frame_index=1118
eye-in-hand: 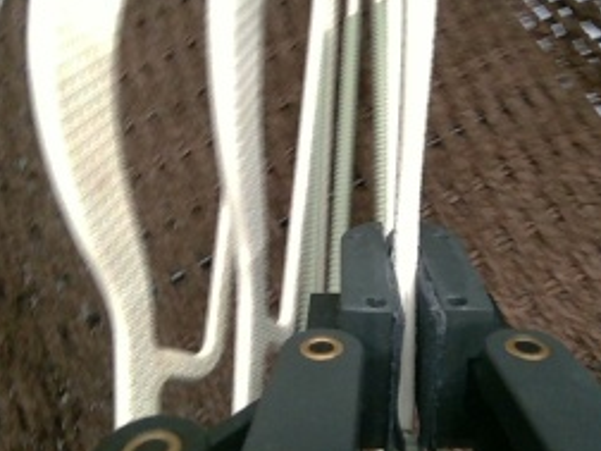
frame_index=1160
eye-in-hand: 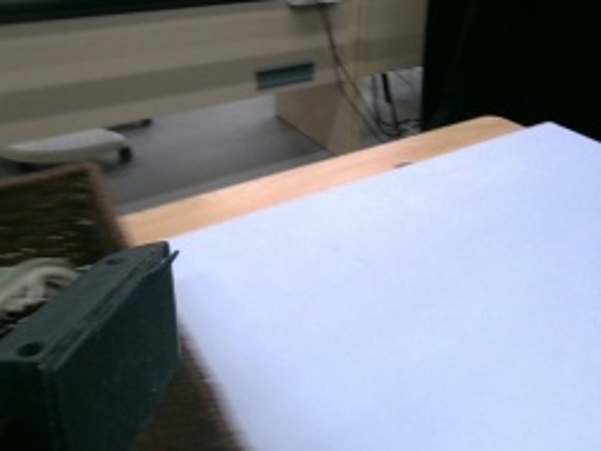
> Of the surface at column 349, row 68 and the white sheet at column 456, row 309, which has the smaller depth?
white sheet at column 456, row 309
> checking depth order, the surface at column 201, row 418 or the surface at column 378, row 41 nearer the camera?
surface at column 201, row 418
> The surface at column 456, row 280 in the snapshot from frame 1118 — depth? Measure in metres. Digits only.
0.084
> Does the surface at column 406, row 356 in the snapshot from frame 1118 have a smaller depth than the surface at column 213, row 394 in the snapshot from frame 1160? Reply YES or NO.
YES
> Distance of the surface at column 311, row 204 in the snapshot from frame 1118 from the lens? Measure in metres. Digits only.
0.213
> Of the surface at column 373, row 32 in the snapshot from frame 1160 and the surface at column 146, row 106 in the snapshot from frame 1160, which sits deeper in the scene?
surface at column 373, row 32 in the snapshot from frame 1160
